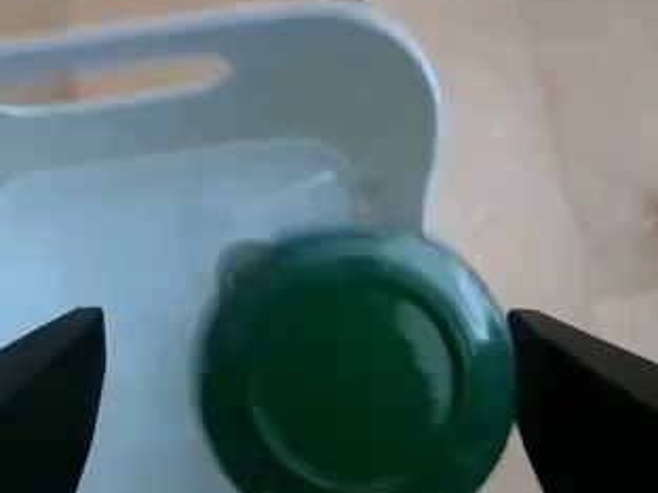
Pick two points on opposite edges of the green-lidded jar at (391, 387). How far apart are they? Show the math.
Actual size ~ 4.2 cm
Opposite edges: (201, 387), (513, 387)
Apparent size = 513 - 201 = 312 px
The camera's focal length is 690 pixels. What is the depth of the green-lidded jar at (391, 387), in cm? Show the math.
Distance = focal length * actual size / apparent size = 690 * 4.2 / 312 = 9.3 cm
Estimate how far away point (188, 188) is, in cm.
20.8
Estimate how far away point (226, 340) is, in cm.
9.3
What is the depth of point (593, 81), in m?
0.20
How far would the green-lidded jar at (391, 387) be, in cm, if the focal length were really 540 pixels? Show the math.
Distance = focal length * actual size / apparent size = 540 * 4.2 / 312 = 7.3 cm
